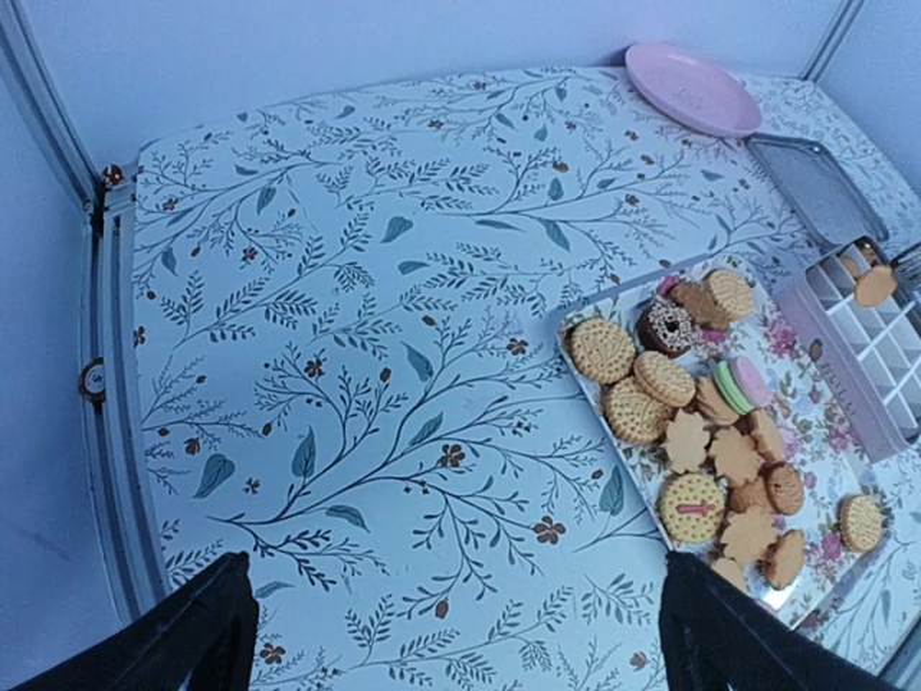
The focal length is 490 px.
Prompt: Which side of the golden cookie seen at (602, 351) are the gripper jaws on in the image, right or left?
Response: left

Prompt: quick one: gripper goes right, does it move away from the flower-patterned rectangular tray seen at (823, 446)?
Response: no

